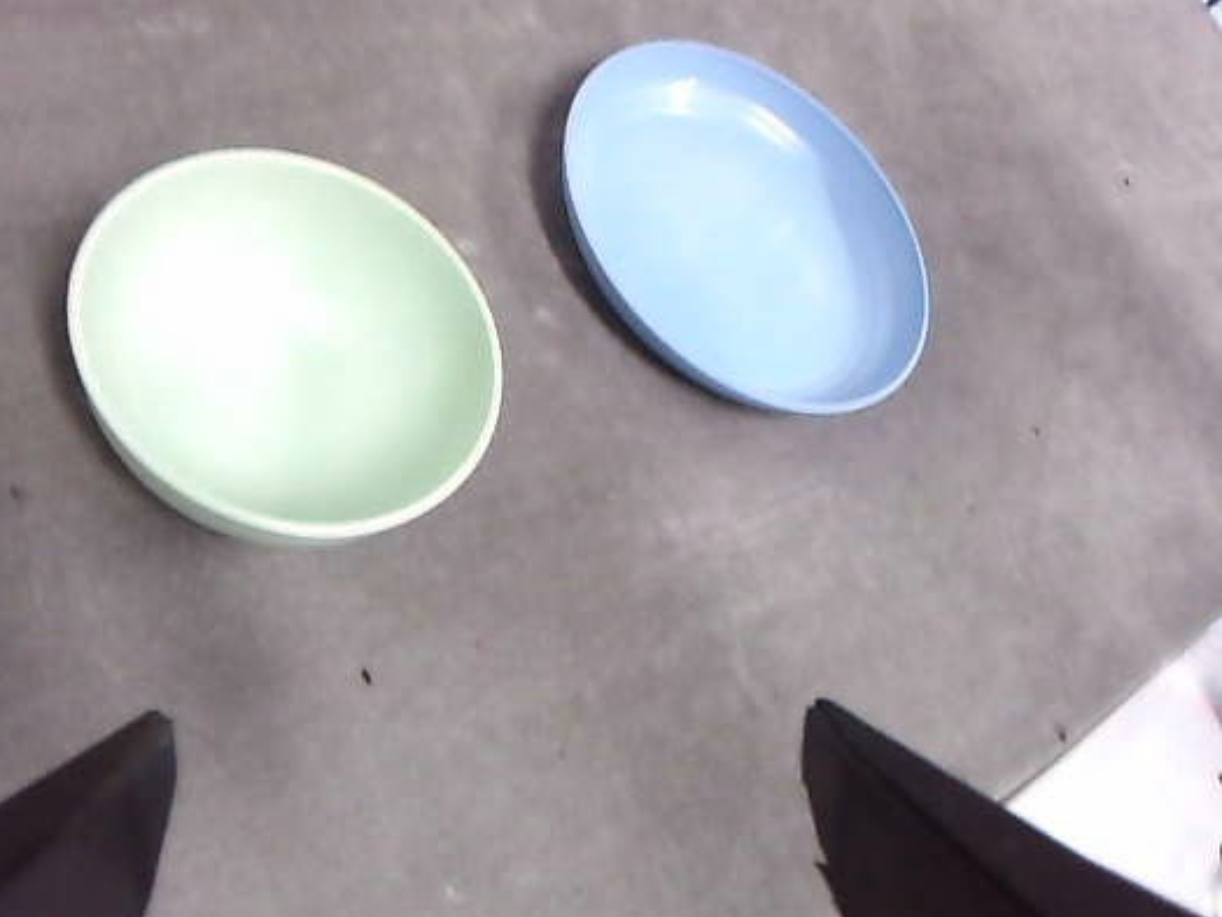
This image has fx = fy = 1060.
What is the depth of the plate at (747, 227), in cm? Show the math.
True span: about 20.2 cm
Opposite edges: (585, 76), (897, 388)
Span in the image = sqrt((897 - 585)^2 + (388 - 76)^2) = 441 px
Depth = focal length * true span / span in the image = 1060 * 20.2 / 441 = 48.6 cm
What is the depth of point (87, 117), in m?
0.399
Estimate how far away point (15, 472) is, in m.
0.335
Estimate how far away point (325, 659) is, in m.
0.352
